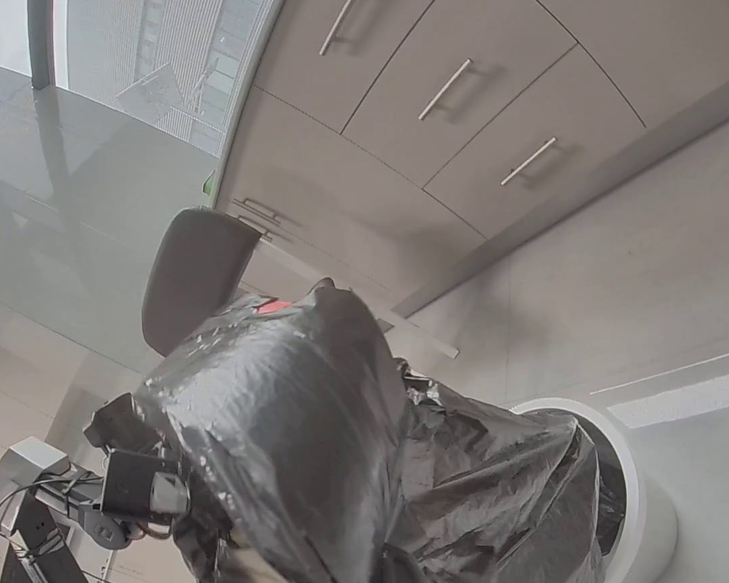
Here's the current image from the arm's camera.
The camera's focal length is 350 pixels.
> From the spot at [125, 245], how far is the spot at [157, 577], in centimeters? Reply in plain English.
The straight-line distance between the spot at [125, 245] and the spot at [157, 577] is 234.1 cm.
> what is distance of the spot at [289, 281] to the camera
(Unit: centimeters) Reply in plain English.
The spot at [289, 281] is at a depth of 125.1 cm.
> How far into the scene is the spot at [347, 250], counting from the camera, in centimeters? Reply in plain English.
The distance from the camera to the spot at [347, 250] comes out to 106.0 cm.
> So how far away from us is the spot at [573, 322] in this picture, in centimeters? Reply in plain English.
The distance between the lens and the spot at [573, 322] is 65.1 cm.
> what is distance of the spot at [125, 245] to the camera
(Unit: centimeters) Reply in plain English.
In this image, the depth of the spot at [125, 245] is roughly 126.9 cm.
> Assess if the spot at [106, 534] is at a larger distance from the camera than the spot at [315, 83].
No
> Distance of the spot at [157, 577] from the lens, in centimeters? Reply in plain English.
The range from the camera to the spot at [157, 577] is 175.4 cm.
